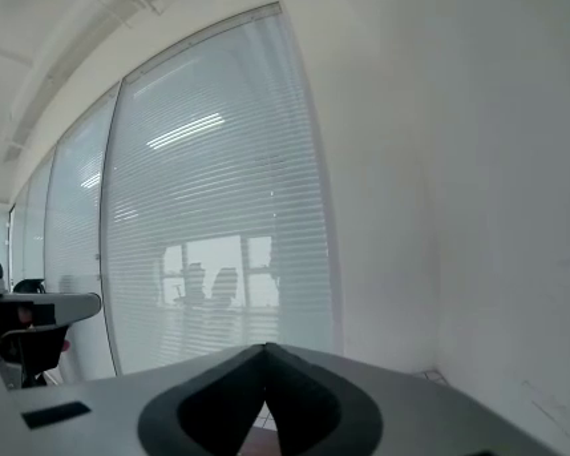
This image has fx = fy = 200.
Measured from the camera, the closer of the surface at (133, 88) and the surface at (312, 117) is the surface at (312, 117).
The surface at (303, 146) appears at a camera distance of 602 millimetres.
In the real scene, the surface at (431, 154) and the surface at (312, 117) are separated by 364 millimetres, point to point.
The surface at (263, 105) lies at roughly 651 millimetres from the camera.
